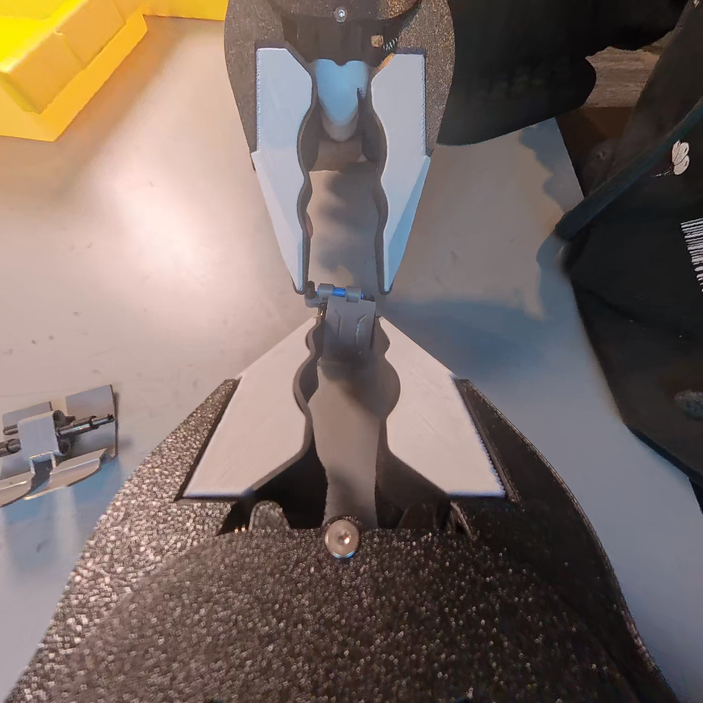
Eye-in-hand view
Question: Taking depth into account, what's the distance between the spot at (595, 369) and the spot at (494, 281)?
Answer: about 0.078 m

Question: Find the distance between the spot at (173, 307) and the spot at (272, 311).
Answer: about 0.064 m

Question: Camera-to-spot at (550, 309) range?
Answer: about 0.188 m

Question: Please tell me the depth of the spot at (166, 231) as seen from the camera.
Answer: about 0.214 m

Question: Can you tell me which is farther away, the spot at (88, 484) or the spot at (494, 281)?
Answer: the spot at (494, 281)

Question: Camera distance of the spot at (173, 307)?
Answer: about 0.190 m

